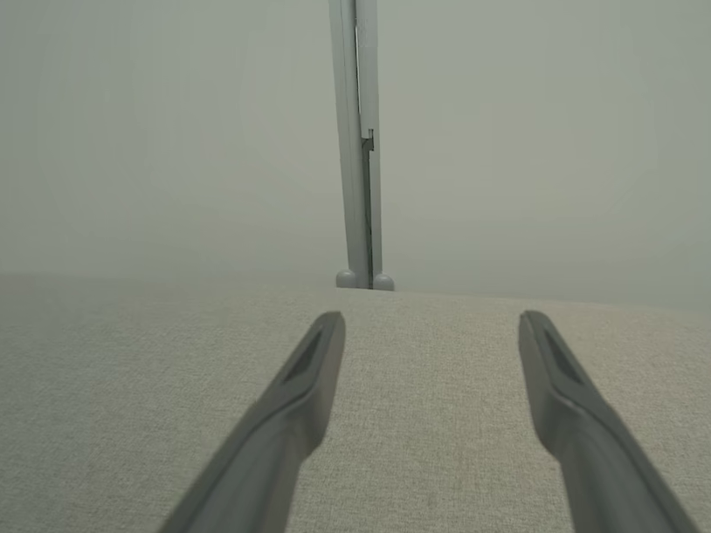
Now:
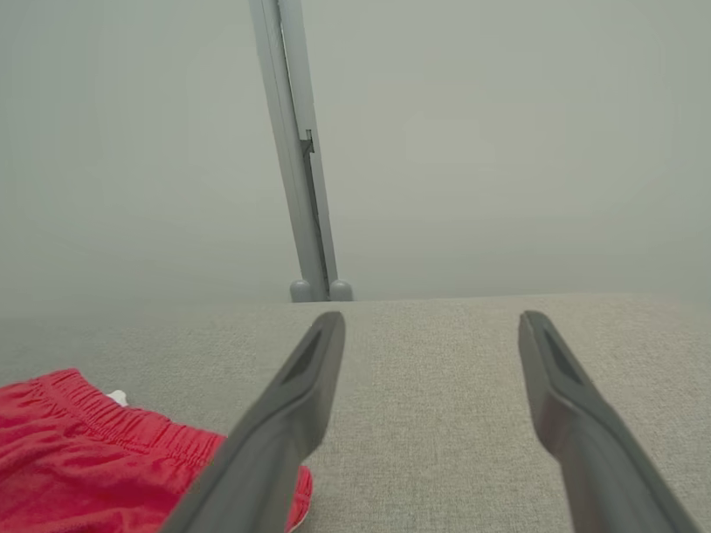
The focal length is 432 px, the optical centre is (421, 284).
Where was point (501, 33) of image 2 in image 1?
[564, 50]
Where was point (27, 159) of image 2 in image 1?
[111, 135]
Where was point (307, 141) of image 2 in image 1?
[368, 140]
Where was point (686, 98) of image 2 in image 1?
out of view
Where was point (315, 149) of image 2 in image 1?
[375, 148]
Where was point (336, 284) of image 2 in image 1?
[380, 278]
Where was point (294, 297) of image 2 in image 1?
[339, 284]
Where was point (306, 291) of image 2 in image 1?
[351, 281]
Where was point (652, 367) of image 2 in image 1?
[689, 378]
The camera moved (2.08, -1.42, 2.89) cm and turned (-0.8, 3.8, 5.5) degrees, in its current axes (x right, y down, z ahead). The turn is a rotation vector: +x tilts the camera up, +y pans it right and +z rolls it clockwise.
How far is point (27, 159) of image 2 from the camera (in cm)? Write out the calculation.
Same point in image 1: (111, 135)
Lens distortion: too large to triangulate
Estimated depth ≈ 69.4 cm
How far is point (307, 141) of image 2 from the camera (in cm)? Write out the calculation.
Same point in image 1: (368, 140)
Lens distortion: small
With the camera's turn undone = (368, 140) rotated by (0.8, -3.8, -5.5) degrees = (324, 139)
Shift in x = 324 − 307 = 17 px
Pixels from centre = 324 − 421 = -97 px
Depth = (focal length × move right − pixels from centre × move ahead) ÷ shift = (432 × 2.08 − (-97) × 2.89) ÷ 17 = (898.56 − (-280.33)) ÷ 17 = 1178.89 ÷ 17 = 69.3 cm
